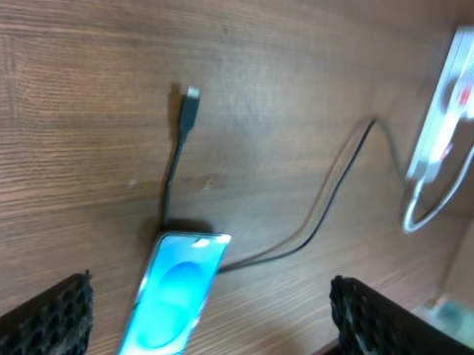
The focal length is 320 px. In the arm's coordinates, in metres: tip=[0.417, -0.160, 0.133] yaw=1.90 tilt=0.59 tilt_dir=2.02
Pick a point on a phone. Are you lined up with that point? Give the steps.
Phone: at (186, 257)
Going straight down, the gripper lands at: (94, 157)
Error right in the image ≈ 0.058 m
Error up in the image ≈ -0.095 m
Image right, in the arm's axes = (cos(yaw), sin(yaw)) = (cos(1.90), sin(1.90)) = (-0.323, 0.946)
Image up, in the arm's axes = (-sin(yaw), cos(yaw)) = (-0.946, -0.323)
Move = error right × image right + error up × image up = 0.058 × (-0.323, 0.946) + (-0.095) × (-0.946, -0.323) = (0.071, 0.086) m
New position = tip + move = (0.417, -0.160) + (0.071, 0.086) = (0.488, -0.074) m
Length of the move = √(0.071² + 0.086²) = 0.112 m
Lined up (within 0.02 m)? 0.112 ≥ 0.02, so no
